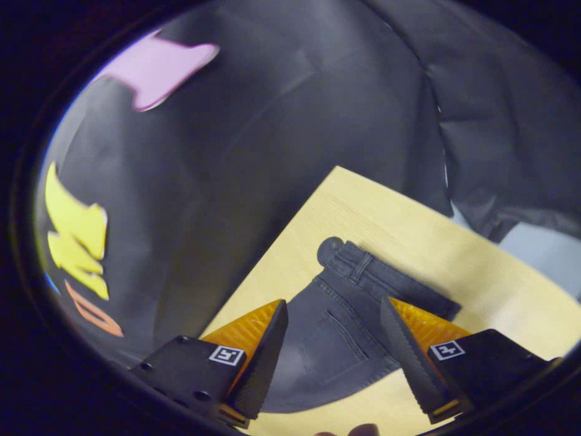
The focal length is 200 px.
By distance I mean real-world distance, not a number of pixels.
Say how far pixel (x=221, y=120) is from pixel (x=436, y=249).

39.3 cm.

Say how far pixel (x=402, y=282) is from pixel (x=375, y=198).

17.0 cm.

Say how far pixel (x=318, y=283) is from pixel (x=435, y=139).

61.7 cm.

